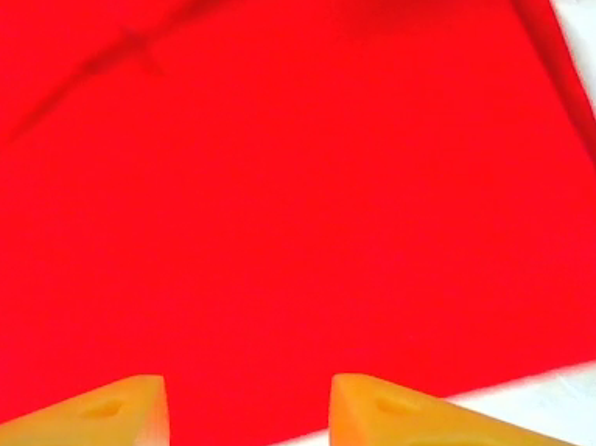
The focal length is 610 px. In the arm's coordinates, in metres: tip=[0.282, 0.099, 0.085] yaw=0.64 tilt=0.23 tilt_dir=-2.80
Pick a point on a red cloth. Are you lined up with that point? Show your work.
Red cloth: pixel (170, 89)
Where the gripper would land: (308, 201)
Gap right in the picture ≈ -0.036 m
Gap up in the picture ≈ 0.029 m
Picture right, in the arm's axes = (cos(yaw), sin(yaw)) = (cos(0.64), sin(0.64)) = (0.802, 0.597)
Picture up, in the arm's axes = (-sin(yaw), cos(yaw)) = (-0.597, 0.802)
Move = gap right × picture right + gap up × picture up = -0.036 × (0.802, 0.597) + 0.029 × (-0.597, 0.802) = (-0.046, 0.002) m
New position = tip + move = (0.282, 0.099) + (-0.046, 0.002) = (0.236, 0.101) m
Length of the move = √((-0.046)² + 0.002²) = 0.046 m
Lined up (within 0.02 m)? 0.046 ≥ 0.02, so no
